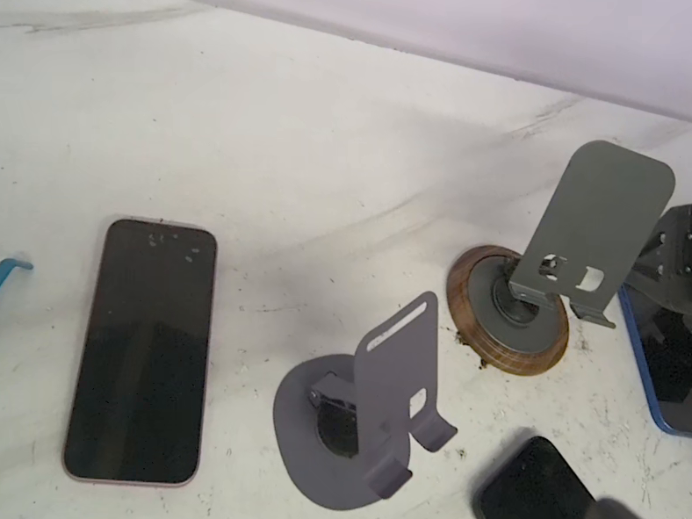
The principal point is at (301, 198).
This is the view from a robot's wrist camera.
Q1. Find the wooden disc in the camera frame (x forward, y left, z up) and report its coordinates in centimetres.
A1. (40.3, -15.2, -10.8)

Q2. Find the pink-edged phone in the camera frame (x forward, y left, z up) and report its coordinates in centimetres.
A2. (34.4, 8.5, -8.2)

